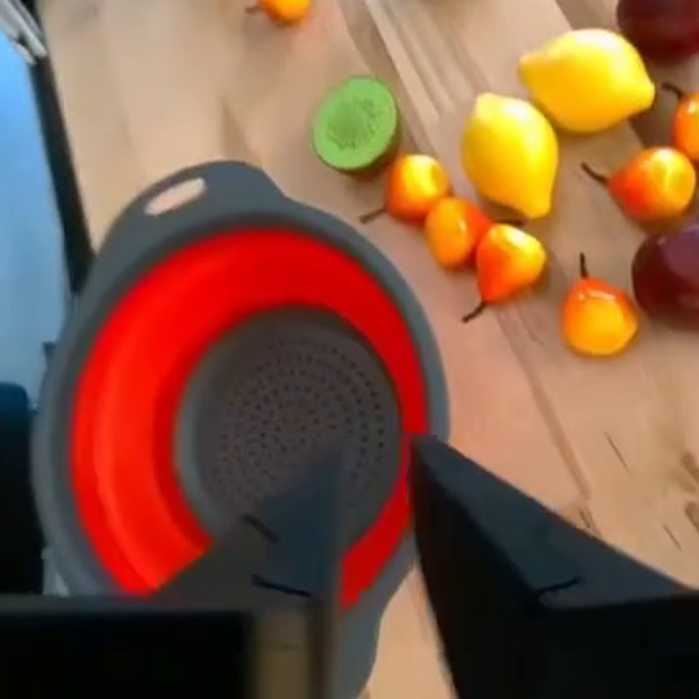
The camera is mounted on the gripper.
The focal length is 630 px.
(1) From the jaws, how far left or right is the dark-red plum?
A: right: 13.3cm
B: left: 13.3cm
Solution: A
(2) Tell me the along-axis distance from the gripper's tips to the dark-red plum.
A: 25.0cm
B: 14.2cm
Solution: B
